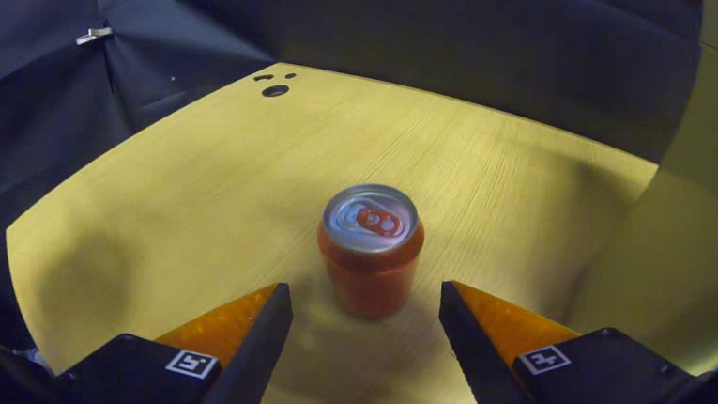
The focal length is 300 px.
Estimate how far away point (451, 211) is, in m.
0.29
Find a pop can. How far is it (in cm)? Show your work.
Location: (372, 227)
Edges: (317, 235), (416, 262)
Apparent span = √((416 - 317)² + (262 - 235)²) = 103 px
Real span ≈ 5.4 cm
Distance = focal length · real span / apparent span = 300 · 5.4 / 103 = 15.7 cm
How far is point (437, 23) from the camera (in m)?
0.38
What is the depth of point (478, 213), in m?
0.28
